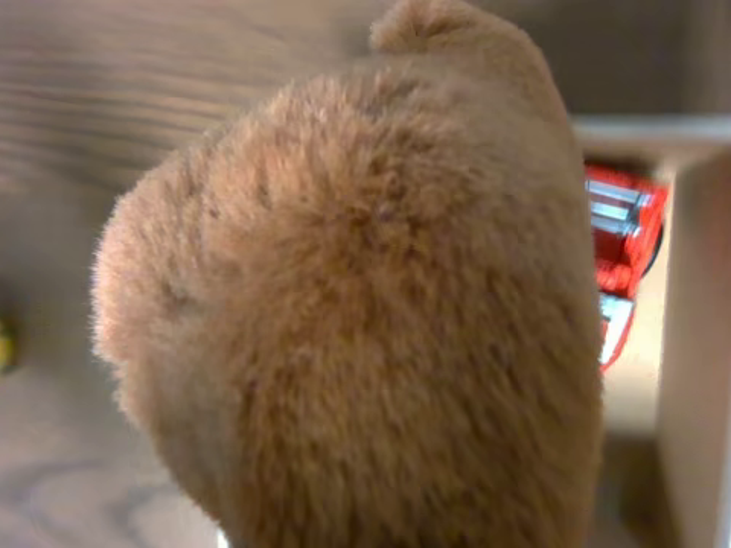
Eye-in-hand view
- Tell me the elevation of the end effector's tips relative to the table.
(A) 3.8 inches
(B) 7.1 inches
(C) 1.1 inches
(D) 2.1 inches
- (B)
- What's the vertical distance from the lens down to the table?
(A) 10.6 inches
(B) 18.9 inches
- (A)
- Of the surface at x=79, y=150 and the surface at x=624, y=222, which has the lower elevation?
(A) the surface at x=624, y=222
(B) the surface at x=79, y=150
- (B)
